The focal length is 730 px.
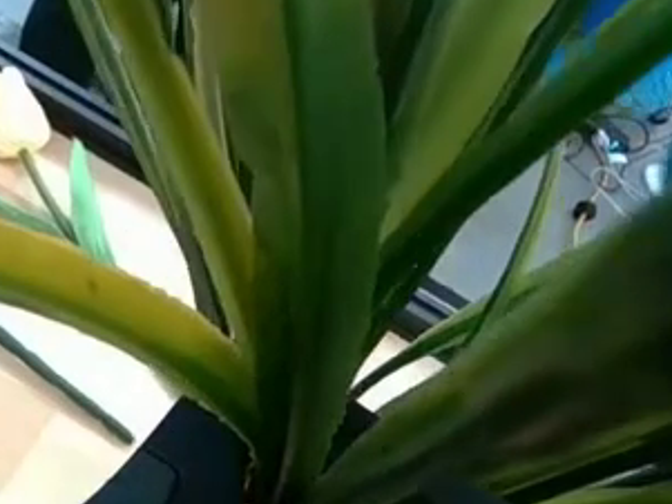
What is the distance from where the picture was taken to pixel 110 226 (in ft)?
1.13

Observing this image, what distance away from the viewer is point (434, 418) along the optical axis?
7.4cm

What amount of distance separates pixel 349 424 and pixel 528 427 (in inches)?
0.74

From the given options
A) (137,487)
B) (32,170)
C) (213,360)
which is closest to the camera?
(137,487)

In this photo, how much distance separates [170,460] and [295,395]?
21mm

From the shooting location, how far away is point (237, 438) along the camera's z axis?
0.08 m

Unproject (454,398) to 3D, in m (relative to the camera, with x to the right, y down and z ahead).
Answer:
(0.011, 0.014, 0.073)

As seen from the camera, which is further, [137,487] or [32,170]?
[32,170]

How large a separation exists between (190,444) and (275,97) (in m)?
0.04

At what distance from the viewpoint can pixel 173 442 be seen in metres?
0.07

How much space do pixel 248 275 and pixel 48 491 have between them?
21.2cm

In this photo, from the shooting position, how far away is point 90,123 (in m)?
0.37

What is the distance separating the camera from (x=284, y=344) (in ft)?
0.27

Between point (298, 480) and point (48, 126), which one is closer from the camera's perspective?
point (298, 480)

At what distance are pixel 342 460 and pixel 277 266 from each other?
0.02 m

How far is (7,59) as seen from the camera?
36.6 cm

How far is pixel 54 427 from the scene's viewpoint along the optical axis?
0.883 ft

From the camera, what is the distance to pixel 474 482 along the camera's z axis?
7.2cm

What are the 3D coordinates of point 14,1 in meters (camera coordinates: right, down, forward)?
(-0.816, -0.644, 1.749)

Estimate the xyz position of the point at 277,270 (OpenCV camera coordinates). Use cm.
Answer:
(-0.7, 0.2, 8.0)

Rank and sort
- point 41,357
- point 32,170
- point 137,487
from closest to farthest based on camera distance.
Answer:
point 137,487, point 41,357, point 32,170

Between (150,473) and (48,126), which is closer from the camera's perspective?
(150,473)

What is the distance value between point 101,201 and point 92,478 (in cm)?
14.4
